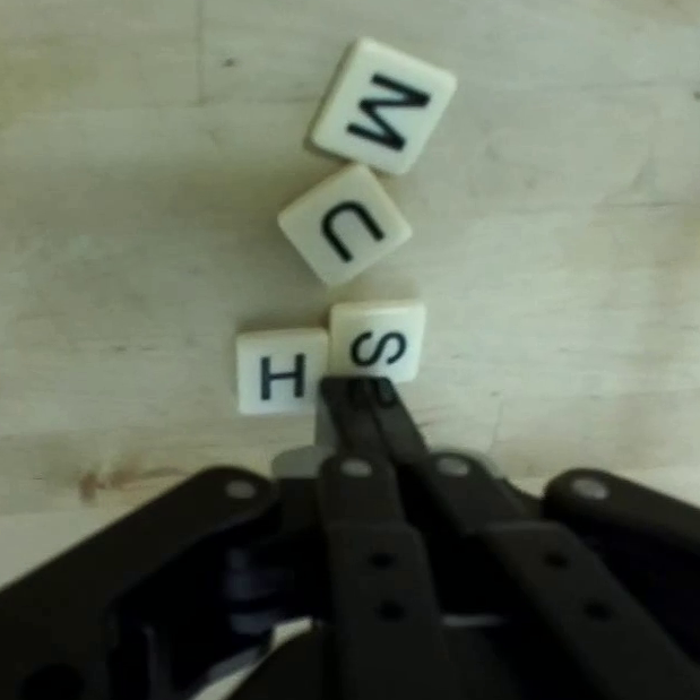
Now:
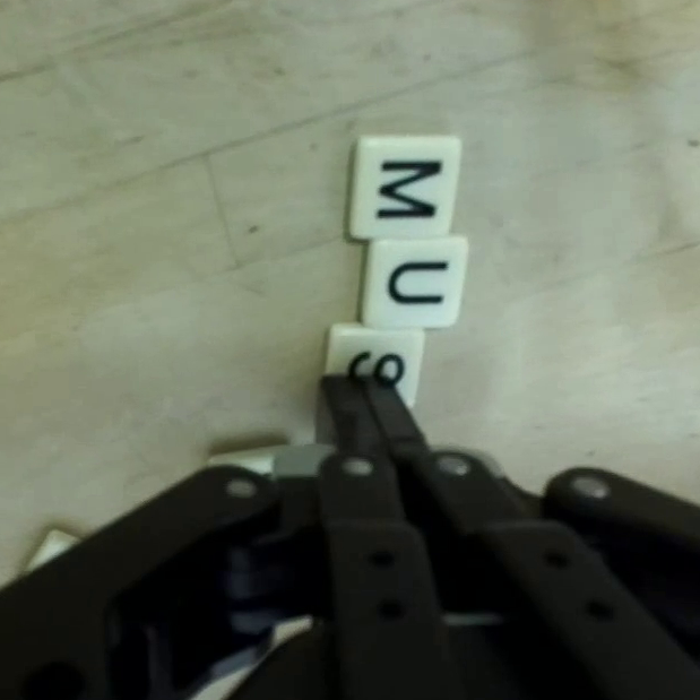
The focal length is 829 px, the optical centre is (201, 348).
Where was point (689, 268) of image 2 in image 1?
[648, 227]
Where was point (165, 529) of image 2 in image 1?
on the gripper
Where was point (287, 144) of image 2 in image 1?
out of view
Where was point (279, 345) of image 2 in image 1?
[222, 205]
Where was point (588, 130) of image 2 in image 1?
[606, 50]
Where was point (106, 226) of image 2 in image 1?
[63, 12]
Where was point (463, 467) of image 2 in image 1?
on the gripper
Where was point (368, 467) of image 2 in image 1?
on the gripper
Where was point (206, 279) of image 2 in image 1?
[162, 108]
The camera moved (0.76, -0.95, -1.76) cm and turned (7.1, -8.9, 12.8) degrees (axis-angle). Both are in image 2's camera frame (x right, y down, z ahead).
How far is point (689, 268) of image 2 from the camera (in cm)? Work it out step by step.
Same point in image 1: (648, 227)
Lens distortion: small
Without the rotation = (648, 227) rotated by (-7.1, 8.9, -12.8) degrees = (788, 205)
Disparity in x = 788 - 689 = 99 px
Pixels from centre = 788 - 201 = 587 px
Depth = (focal length * move right - pixels from centre * move ahead) / disparity = (829 * 0.76 - 587 * (-1.76)) / 99 = (630.04 - (-1033.12)) / 99 = 1663.16 / 99 = 16.8 cm
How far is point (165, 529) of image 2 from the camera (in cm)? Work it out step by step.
Same point in image 1: it moves with the camera, so can't triangulate
Depth by eye ~ 11.0 cm
